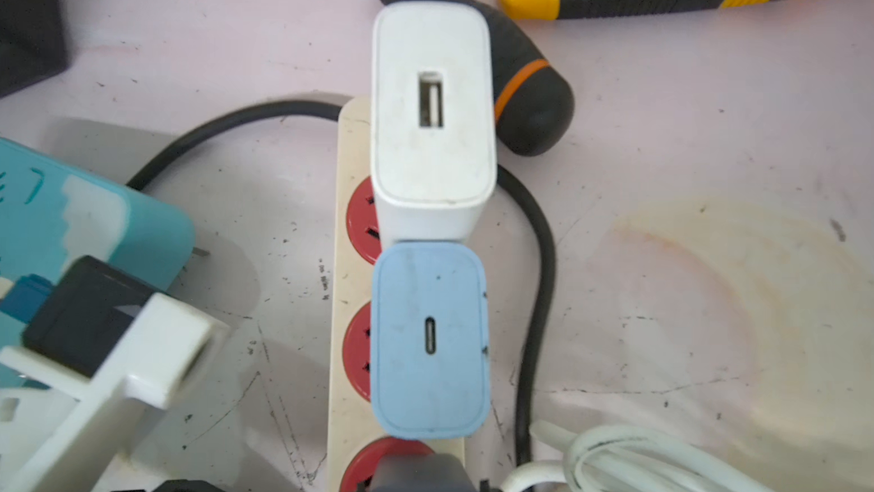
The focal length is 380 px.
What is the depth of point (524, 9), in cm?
17.3
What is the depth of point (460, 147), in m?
0.082
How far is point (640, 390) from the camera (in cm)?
16.1
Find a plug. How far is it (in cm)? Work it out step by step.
Position in the image: (431, 106)
Endpoints: (371, 126), (493, 120)
Apparent size = √((493 - 371)² + (126 - 120)²) = 122 px
Physical size ≈ 2.7 cm
Distance from the camera = focal length · physical size / apparent size = 380 · 2.7 / 122 = 8.4 cm
